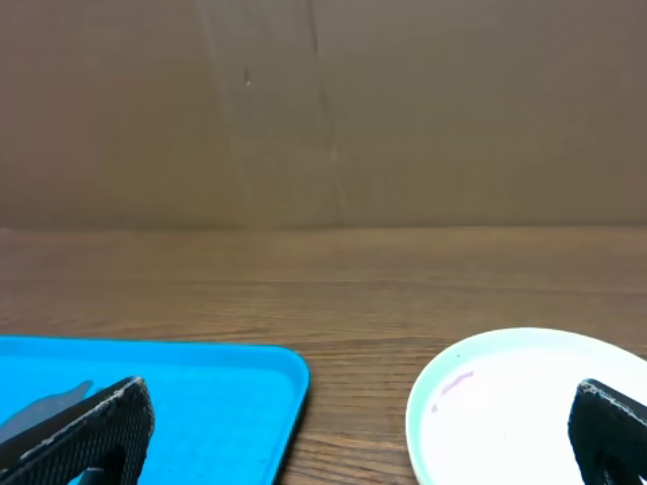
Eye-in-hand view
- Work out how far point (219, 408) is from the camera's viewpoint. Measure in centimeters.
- 35.3 centimeters
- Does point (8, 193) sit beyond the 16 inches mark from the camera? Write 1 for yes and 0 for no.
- 1
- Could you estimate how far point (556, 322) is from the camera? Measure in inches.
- 15.4 inches
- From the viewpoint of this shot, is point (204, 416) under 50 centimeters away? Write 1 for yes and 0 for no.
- 1
